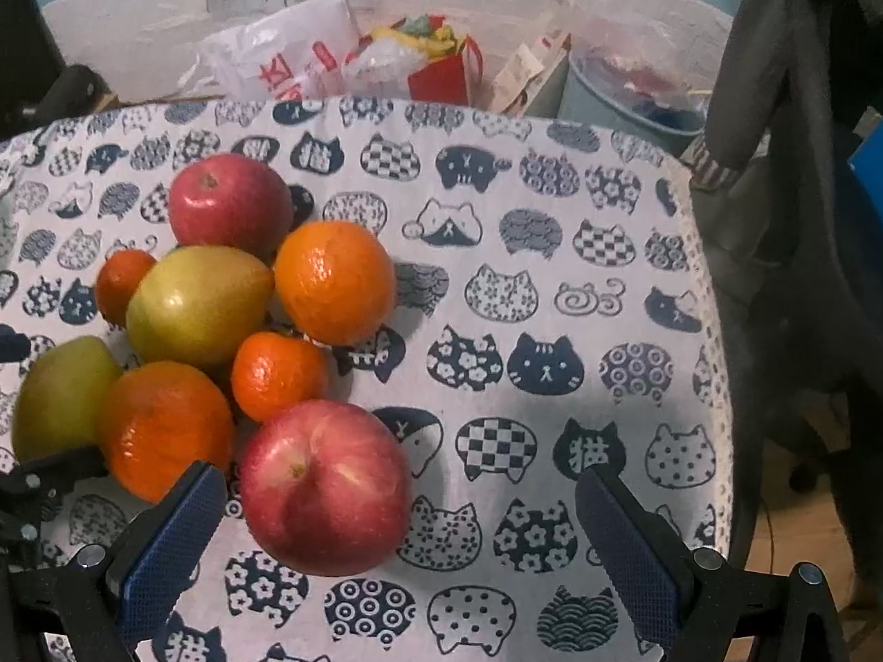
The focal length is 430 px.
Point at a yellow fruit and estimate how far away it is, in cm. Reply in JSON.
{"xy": [197, 305], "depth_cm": 18.1}
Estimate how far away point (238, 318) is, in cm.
19.3
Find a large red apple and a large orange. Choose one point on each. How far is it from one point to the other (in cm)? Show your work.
Large red apple: at (324, 470), depth ≈ 14.6 cm
Large orange: at (335, 277), depth ≈ 18.3 cm
Gap across the image ≈ 7.4 cm
Depth gap = 18.3 − 14.6 = 3.7 cm
Distance = √(gap across the image² + depth gap²) = √(7.4² + 3.7²) = 8.3 cm
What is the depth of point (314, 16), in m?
0.550
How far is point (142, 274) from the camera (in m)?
0.204
